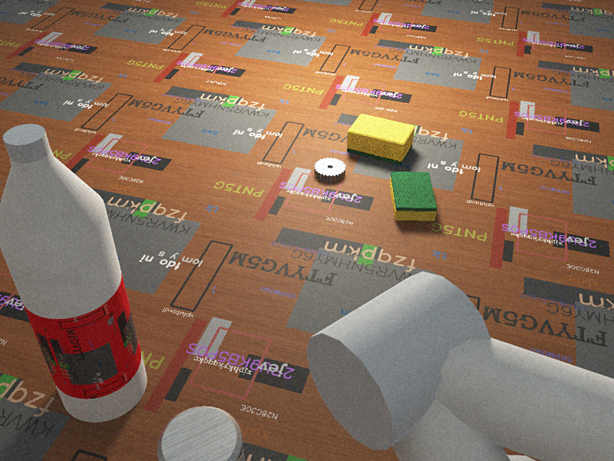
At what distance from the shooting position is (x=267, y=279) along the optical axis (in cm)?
80.7

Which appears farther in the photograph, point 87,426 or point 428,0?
point 428,0

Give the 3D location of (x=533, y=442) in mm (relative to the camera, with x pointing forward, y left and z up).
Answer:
(386, -136, -127)

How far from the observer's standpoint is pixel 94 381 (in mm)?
608

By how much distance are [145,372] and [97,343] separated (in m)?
0.115

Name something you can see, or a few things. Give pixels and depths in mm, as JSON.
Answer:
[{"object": "sponge", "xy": [412, 196], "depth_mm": 901}]

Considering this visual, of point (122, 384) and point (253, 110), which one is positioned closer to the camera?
point (122, 384)

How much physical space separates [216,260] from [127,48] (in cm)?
67.8

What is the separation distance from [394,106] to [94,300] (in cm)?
73.5

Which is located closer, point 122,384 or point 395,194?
point 122,384

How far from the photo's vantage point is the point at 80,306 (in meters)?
0.546

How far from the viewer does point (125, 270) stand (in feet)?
2.677

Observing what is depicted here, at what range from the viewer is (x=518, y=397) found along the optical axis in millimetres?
383

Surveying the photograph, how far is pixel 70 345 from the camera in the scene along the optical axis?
0.571 meters

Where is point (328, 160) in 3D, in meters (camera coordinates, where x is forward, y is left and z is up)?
(0.987, -0.034, 0.107)

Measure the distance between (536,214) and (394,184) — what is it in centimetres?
20.5

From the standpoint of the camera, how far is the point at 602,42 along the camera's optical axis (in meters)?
1.354

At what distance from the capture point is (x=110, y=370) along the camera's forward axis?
0.609 metres
